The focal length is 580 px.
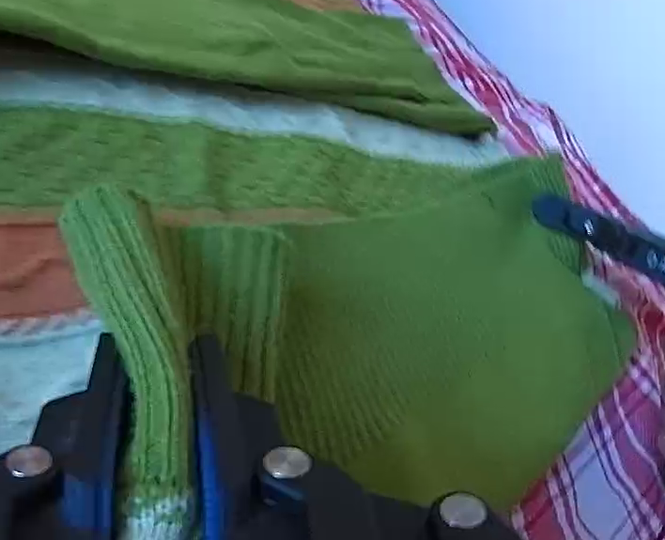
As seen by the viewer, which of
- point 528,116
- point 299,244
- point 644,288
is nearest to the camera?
point 299,244

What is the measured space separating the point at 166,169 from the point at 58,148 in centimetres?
3.8

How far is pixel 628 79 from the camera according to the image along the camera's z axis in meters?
1.327

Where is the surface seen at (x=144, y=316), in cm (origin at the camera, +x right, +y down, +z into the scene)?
(-3.6, 0.9, 10.7)

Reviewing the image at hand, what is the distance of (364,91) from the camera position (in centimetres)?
31.7

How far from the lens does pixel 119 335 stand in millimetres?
103

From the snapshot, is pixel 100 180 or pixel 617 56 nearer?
pixel 100 180

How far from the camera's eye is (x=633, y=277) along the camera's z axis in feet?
1.497

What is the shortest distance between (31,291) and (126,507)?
77 millimetres

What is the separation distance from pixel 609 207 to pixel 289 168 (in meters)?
0.510

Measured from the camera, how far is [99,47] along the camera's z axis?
187 millimetres

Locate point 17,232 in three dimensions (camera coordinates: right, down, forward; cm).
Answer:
(-8.4, -0.9, 13.8)

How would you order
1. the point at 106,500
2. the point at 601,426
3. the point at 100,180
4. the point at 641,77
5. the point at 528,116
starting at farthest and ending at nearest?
the point at 641,77
the point at 528,116
the point at 601,426
the point at 100,180
the point at 106,500

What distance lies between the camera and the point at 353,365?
177mm

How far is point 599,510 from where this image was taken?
0.884 ft

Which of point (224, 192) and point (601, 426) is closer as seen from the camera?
point (224, 192)

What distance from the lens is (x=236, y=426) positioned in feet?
0.291

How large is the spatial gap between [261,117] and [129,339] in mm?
167

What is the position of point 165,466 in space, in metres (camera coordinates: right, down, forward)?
(-0.025, 0.032, 0.085)

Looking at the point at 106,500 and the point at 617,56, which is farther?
the point at 617,56

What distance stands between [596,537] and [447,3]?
1723mm

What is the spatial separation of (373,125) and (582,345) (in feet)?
0.555

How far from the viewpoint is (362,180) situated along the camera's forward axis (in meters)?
0.265
